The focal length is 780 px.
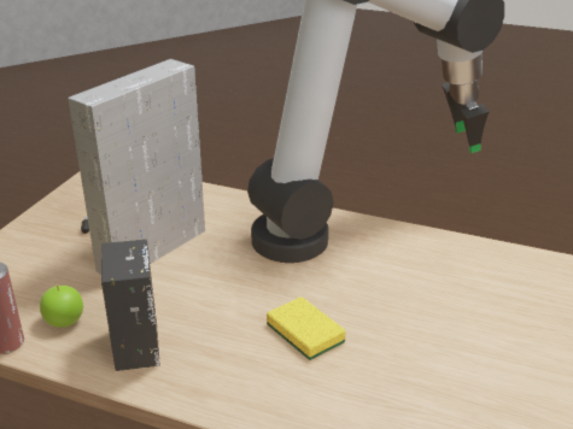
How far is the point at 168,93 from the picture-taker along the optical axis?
122.1 cm

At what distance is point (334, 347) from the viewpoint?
1126 mm

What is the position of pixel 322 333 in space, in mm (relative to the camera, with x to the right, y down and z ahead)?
(52, 171, 1119)

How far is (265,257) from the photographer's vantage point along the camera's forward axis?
1323mm

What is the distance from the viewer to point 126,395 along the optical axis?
1.041m

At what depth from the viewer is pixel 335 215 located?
1455 mm

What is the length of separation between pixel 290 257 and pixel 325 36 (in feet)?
1.192

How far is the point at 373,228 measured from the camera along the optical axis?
1414 mm

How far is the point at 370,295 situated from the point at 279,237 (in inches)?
7.49

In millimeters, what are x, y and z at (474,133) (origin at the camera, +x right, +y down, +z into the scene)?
(342, -147, 1438)

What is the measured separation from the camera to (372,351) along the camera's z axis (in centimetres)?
112.2

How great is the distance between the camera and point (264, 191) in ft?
4.256

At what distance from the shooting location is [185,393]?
3.430 ft

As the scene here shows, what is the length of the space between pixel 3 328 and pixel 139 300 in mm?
218

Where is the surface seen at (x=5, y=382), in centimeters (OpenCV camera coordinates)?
(-84.0, 50.3, 229.6)
